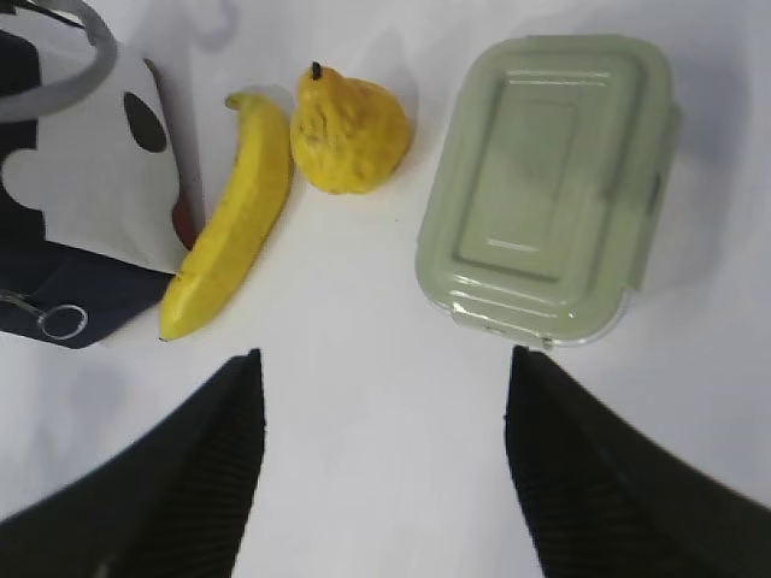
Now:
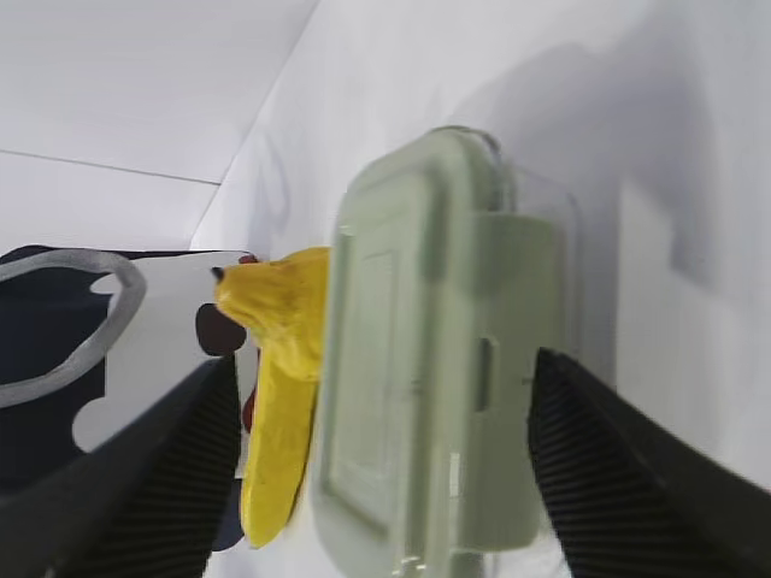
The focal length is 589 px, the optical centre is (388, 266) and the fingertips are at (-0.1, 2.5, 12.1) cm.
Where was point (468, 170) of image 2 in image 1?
[667, 72]
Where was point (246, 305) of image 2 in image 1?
[333, 109]
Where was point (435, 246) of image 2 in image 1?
[634, 112]
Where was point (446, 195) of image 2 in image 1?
[644, 81]
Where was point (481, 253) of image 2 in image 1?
[668, 125]
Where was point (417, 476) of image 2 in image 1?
[599, 247]
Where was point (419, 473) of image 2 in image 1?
[600, 246]
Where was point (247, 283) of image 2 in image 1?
[342, 90]
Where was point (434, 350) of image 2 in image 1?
[624, 176]
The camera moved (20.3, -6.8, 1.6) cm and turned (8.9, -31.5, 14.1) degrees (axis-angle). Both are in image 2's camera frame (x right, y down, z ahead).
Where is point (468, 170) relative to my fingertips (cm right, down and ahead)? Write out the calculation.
Same point in image 1: (667, 72)
Lens distortion: small
Without the rotation = (667, 72) rotated by (-8.9, 31.5, -14.1) degrees = (1138, -52)
Shift in x = 1138 - 468 = 670 px
Pixels from centre = 1138 - 388 = 750 px
Depth = (focal length * move right - pixels from centre * move ahead) / shift = (589 * 20.3 - 750 * 1.6) / 670 = (11956.7 - 1200) / 670 = 10756.7 / 670 = 16.1 cm
Right of the camera = (x - centre x) * depth / focal length = (468 - 388) * 16.1 / 589 = 2.2 cm
Down from the camera = (y - centre y) * depth / focal length = (170 - 266) * 16.1 / 589 = -2.6 cm
From the fingertips = (right, down, depth) - fingertips = (2.2, -2.6, 16.1) - (-0.1, 2.5, 12.1) = (2.3, -5.1, 4.0) cm
Would closing now pinch that exact spot? no
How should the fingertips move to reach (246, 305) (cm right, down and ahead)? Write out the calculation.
Same point in image 1: (333, 109)
Lens distortion: small
Without the rotation = (333, 109) rotated by (-8.9, 31.5, -14.1) degrees = (641, 172)
Shift in x = 641 - 246 = 395 px
Pixels from centre = 641 - 388 = 253 px
Depth = (focal length * move right - pixels from centre * move ahead) / shift = (589 * 20.3 - 253 * 1.6) / 395 = (11956.7 - 404.8) / 395 = 11551.9 / 395 = 29.2 cm
Right of the camera = (x - centre x) * depth / focal length = (246 - 388) * 29.2 / 589 = -7.0 cm
Down from the camera = (y - centre y) * depth / focal length = (305 - 266) * 29.2 / 589 = 1.9 cm
From the fingertips = (right, down, depth) - fingertips = (-7.0, 1.9, 29.2) - (-0.1, 2.5, 12.1) = (-6.9, -0.6, 17.1) cm
Would closing now pinch that exact spot? no
